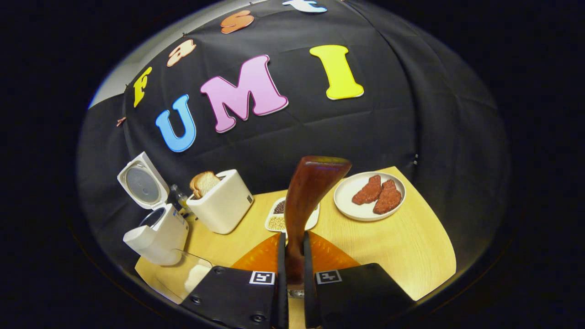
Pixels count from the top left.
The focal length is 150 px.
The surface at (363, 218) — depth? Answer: 28.1 centimeters from the camera.
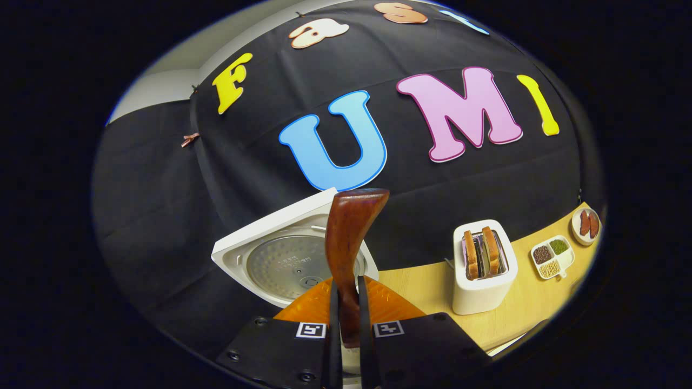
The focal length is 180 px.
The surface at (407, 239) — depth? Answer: 57.9 centimeters from the camera.
